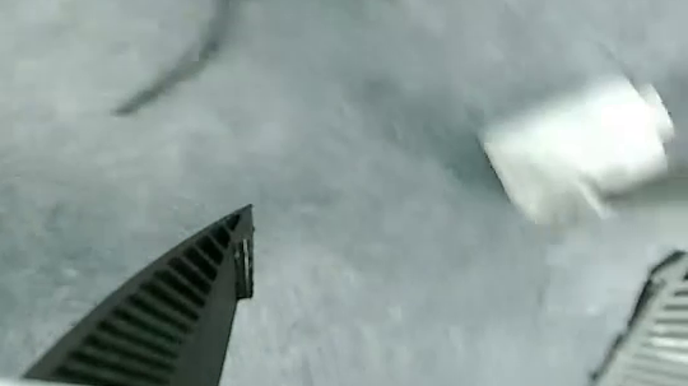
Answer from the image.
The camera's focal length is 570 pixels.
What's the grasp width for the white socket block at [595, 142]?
~3.6 centimeters
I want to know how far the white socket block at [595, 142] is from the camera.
~20.3 centimeters
